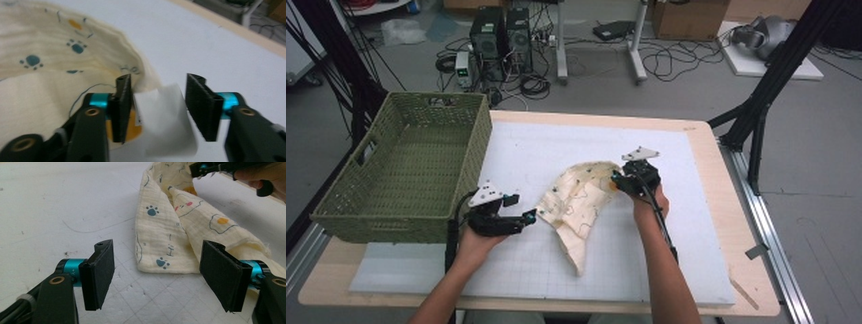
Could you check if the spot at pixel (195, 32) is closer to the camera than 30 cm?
yes
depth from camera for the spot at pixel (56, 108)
12.9 cm
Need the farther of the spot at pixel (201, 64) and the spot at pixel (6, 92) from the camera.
the spot at pixel (201, 64)
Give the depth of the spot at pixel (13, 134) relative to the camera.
11.5 cm
